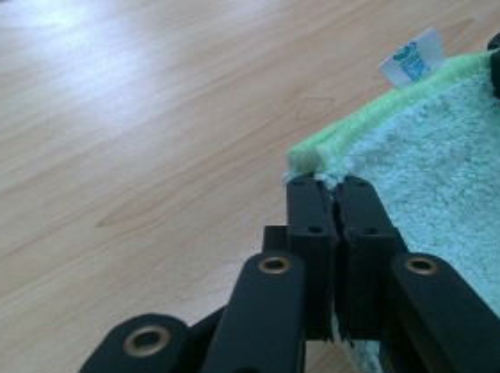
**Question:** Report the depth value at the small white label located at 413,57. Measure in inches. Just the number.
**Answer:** 4.8

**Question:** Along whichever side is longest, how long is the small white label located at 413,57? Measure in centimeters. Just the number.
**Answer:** 2.1

